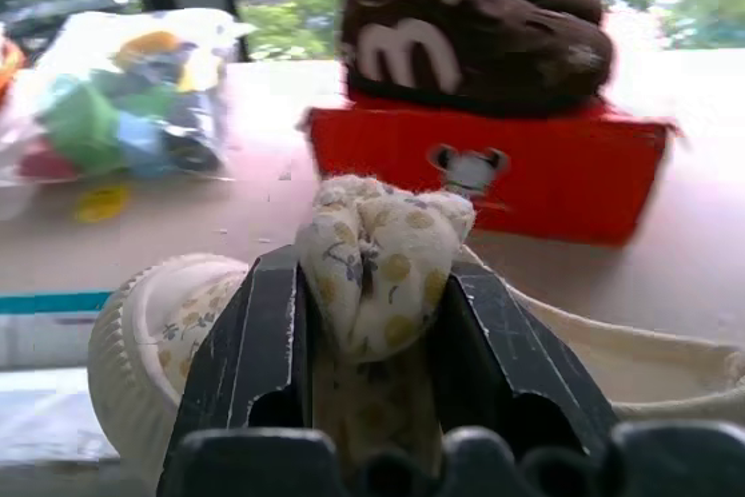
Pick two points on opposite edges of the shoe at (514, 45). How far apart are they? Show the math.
Actual size: about 15.0 cm
Edges: (344, 16), (611, 62)
Size in the image = sqrt((611 - 344)^2 + (62 - 16)^2) = 271 px
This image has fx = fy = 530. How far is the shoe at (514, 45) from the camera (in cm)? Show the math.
Depth = focal length * actual size / size in the image = 530 * 15.0 / 271 = 29.3 cm
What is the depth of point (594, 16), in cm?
29.5
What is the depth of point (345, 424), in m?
0.08
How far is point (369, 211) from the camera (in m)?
0.09
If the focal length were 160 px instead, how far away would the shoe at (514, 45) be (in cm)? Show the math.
Depth = focal length * actual size / size in the image = 160 * 15.0 / 271 = 8.9 cm
